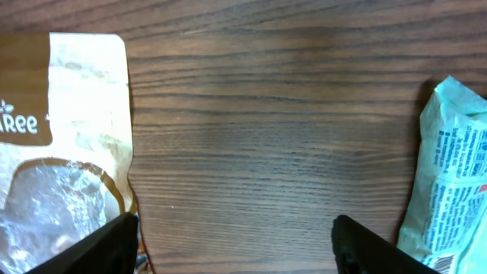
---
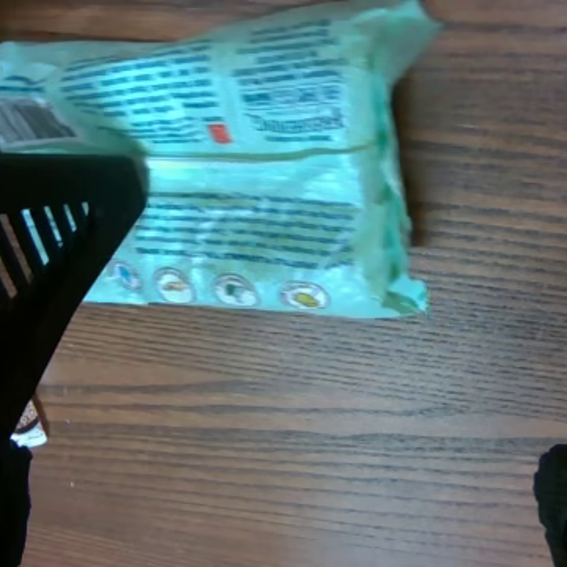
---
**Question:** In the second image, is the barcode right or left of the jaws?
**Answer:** left

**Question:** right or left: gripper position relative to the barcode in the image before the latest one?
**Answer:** left

